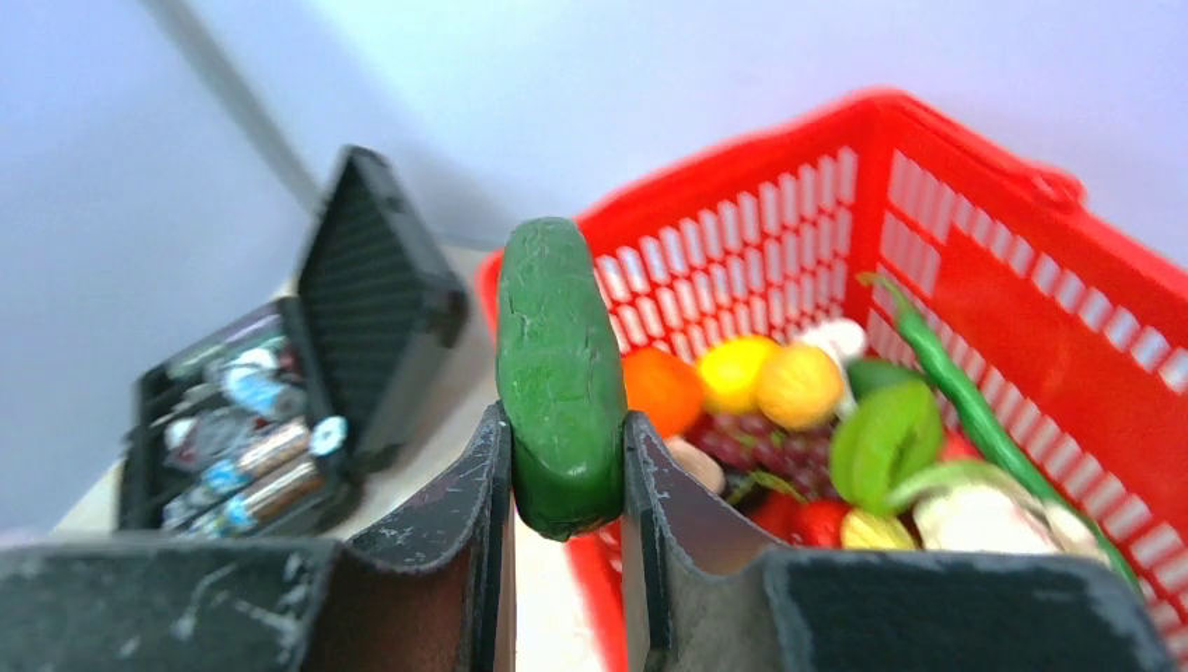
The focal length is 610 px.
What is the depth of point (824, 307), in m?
0.530
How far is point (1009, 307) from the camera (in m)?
0.377
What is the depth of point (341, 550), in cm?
4.1
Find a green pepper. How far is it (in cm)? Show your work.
Position in the image: (888, 437)
Opposite edges: (847, 501), (928, 387)
Apparent size = sqrt((928 - 847)**2 + (501 - 387)**2) = 140 px
Physical size ~ 9.6 cm
Depth = focal length * physical size / apparent size = 610 * 9.6 / 140 = 41.8 cm
